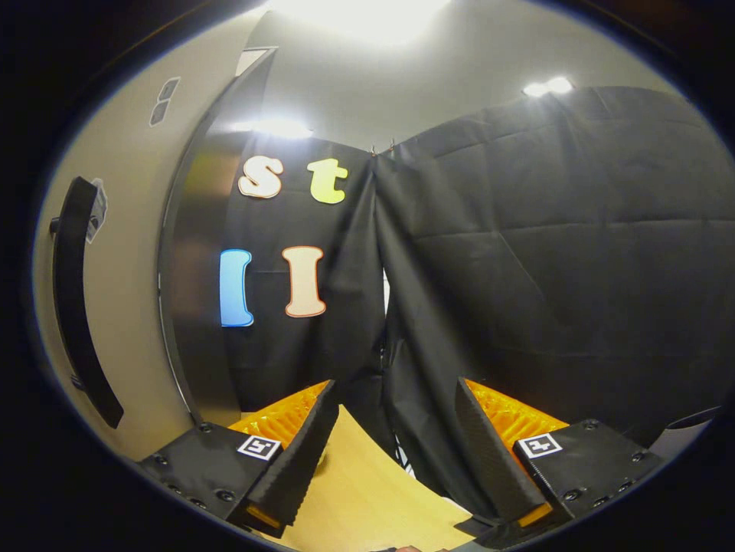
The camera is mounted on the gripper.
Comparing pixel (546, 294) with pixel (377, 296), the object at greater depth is pixel (377, 296).
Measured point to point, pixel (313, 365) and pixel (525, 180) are 1.028 m apart.
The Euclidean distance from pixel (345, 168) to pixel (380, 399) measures 1.181 m.
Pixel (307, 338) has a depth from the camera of 0.899 m.
